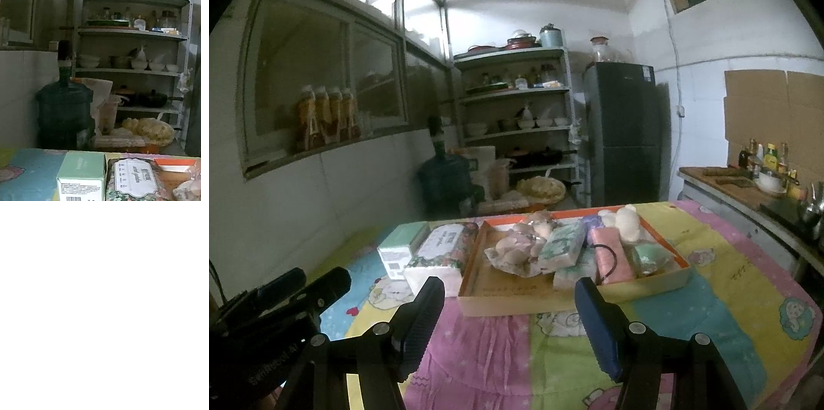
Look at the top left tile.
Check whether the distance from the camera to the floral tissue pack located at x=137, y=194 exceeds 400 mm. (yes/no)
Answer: no
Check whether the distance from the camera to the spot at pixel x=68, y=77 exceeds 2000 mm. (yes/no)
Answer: no
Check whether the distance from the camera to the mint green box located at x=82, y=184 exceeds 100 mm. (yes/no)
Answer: yes
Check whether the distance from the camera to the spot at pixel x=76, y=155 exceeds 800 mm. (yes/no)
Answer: no
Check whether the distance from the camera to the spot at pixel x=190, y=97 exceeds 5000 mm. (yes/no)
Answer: no
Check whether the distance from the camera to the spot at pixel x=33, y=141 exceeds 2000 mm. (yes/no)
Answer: no
